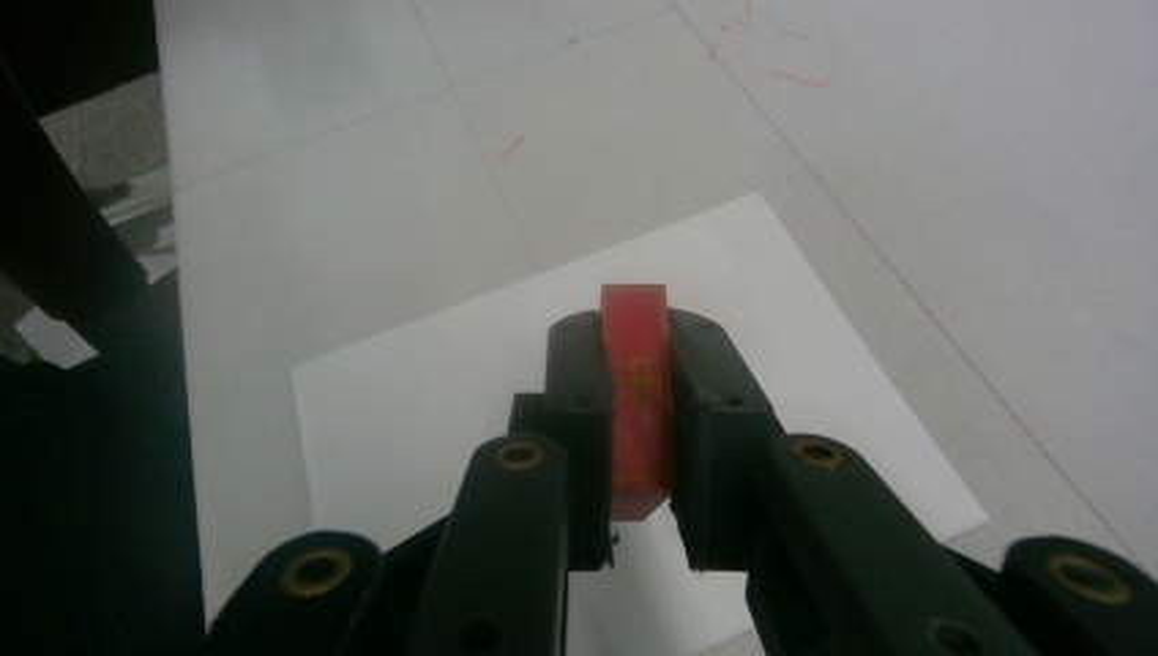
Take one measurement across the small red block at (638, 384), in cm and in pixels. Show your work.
Real size ≈ 4.0 cm
Endpoints: (633, 286), (647, 518)
Size in pixels = √((647 − 633)² + (518 − 286)²) = 232 px
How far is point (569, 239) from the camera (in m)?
0.183
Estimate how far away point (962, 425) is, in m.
0.144
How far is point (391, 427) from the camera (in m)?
0.159
